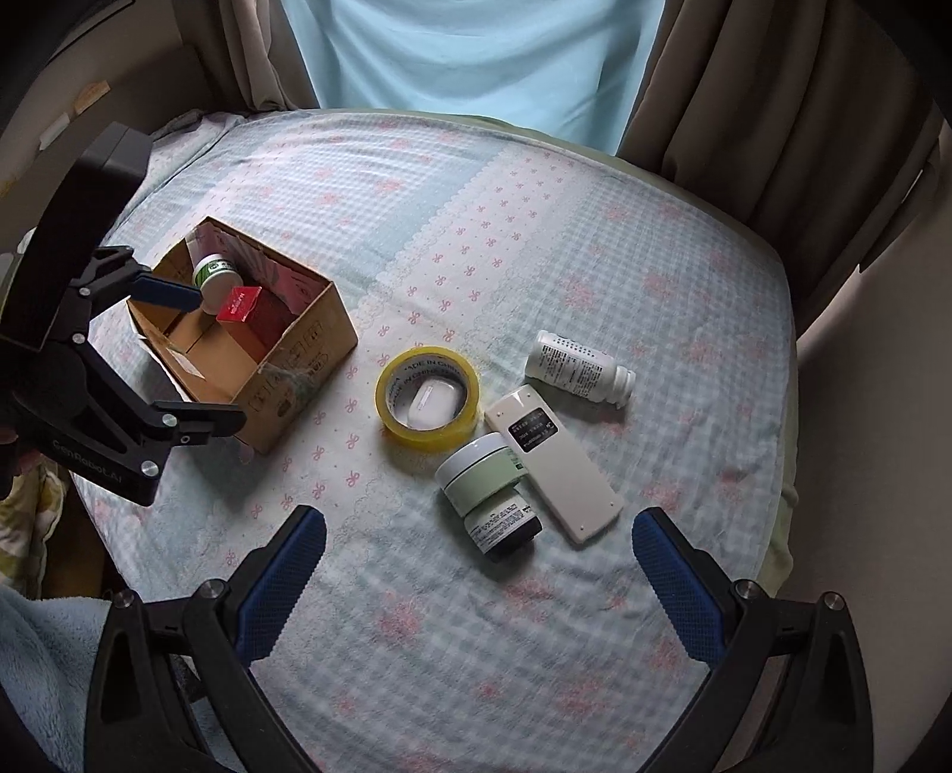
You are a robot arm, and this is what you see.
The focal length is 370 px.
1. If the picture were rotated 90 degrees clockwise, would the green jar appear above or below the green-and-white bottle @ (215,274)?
below
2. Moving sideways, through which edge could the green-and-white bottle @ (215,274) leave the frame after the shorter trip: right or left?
left
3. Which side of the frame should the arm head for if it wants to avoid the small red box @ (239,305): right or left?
right
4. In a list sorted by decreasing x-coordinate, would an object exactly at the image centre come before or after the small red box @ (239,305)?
before
